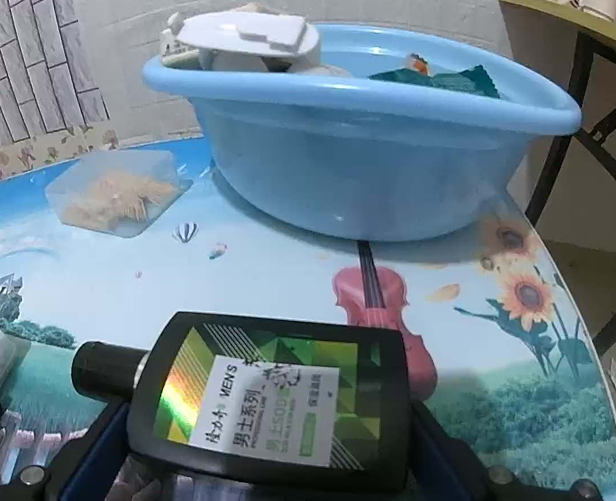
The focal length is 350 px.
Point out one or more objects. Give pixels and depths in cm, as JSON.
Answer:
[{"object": "filled blue basin", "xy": [359, 148], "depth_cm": 12.4}, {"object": "table", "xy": [524, 422], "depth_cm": 10.9}, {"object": "black bottle", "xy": [269, 398], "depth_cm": 9.7}]

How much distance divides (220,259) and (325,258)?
0.055 meters

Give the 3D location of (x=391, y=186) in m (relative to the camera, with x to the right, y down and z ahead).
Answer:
(0.034, -0.027, 0.140)

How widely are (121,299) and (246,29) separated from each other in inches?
5.40

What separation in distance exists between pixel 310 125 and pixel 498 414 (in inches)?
5.13

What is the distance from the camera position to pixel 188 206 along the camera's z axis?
0.715 feet

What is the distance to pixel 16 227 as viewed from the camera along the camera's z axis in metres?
0.220

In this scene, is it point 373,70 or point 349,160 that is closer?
point 349,160

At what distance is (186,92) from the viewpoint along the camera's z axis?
0.113 m

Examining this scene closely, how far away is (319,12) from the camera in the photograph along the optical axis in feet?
1.895

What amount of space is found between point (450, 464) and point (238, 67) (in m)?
0.140

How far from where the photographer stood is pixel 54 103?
671mm

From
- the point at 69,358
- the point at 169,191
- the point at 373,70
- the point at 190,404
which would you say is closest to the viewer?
the point at 190,404

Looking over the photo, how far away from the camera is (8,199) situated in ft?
0.874

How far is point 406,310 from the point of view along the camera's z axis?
15.3 centimetres

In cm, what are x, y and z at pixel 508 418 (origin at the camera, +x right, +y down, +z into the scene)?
(8.3, 6.2, 11.1)

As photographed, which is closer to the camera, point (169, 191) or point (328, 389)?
point (328, 389)

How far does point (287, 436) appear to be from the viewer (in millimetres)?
88
